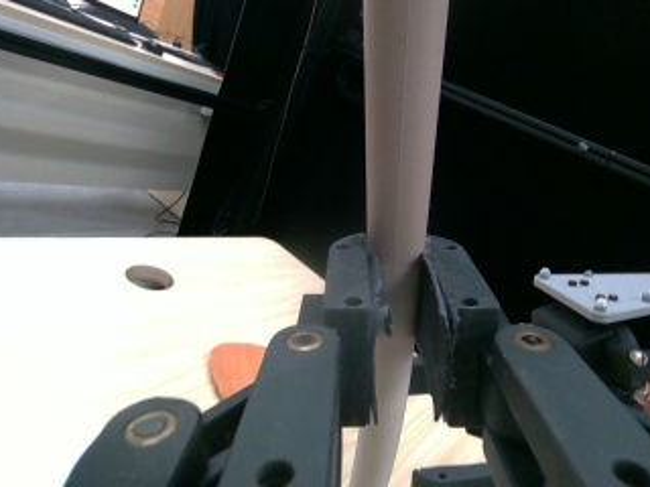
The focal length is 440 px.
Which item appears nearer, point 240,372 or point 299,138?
point 240,372

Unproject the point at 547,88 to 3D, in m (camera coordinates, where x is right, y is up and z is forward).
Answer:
(0.536, 0.375, 1.022)

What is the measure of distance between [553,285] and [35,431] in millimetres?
309

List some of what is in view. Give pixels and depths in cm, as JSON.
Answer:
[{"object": "pale beige spoon", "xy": [401, 153], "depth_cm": 8.4}]

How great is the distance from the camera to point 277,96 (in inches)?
53.61

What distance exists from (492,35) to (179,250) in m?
0.968

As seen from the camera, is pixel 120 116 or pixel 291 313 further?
pixel 120 116

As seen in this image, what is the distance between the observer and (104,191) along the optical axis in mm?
1951

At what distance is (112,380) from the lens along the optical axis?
334 millimetres

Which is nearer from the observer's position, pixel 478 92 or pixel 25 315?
pixel 25 315

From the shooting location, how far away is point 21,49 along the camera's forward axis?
2.848ft

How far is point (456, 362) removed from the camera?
0.257 feet

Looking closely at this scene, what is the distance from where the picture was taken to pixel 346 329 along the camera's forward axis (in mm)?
79

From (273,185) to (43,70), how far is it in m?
0.722

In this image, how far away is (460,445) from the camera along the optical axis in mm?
421

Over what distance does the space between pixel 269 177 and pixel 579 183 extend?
914 mm

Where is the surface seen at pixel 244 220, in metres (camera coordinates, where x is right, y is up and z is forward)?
(-0.265, 0.078, 1.490)

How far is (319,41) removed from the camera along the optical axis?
130.3cm
